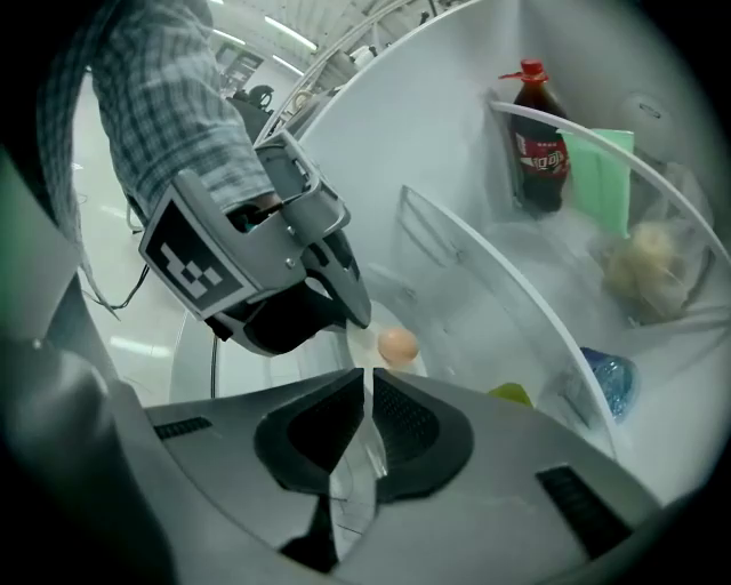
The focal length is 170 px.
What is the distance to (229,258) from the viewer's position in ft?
0.219

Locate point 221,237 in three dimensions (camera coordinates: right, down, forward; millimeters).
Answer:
(-66, -23, 63)

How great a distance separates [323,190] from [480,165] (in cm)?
29.6

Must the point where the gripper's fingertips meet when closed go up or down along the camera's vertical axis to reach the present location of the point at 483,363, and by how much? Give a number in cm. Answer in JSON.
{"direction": "down", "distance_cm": 11.6}

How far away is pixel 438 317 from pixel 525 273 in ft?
0.762

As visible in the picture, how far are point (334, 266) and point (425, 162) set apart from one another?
0.212 metres

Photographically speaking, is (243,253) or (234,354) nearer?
(243,253)

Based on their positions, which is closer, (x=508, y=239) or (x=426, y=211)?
(x=426, y=211)

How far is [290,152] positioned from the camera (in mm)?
119

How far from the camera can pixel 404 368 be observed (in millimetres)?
194

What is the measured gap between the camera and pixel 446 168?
22.7 cm

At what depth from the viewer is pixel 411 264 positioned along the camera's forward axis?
38.5 cm

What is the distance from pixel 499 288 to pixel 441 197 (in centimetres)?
24.5

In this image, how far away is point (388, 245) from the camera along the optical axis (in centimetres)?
31.8

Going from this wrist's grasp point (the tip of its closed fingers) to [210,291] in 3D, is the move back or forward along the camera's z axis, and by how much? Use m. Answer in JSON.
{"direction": "back", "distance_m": 0.032}

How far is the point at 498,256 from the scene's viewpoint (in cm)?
12.8

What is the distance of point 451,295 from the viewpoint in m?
0.415

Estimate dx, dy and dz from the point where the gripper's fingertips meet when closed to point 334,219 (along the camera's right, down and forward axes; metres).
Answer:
(-0.016, -0.101, 0.009)

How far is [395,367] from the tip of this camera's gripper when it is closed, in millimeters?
103

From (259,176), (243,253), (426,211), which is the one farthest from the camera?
(426,211)

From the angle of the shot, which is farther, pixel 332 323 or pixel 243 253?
pixel 332 323

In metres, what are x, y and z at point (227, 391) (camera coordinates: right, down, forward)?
(-0.179, 0.133, 0.168)

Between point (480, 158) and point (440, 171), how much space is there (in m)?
0.088

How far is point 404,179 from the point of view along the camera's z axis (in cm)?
22.7

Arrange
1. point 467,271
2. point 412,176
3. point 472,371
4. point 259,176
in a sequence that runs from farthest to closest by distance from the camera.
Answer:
point 467,271, point 472,371, point 412,176, point 259,176

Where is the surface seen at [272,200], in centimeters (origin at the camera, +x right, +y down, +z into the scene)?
(-6.3, -5.8, 10.0)

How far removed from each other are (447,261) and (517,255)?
0.560 feet
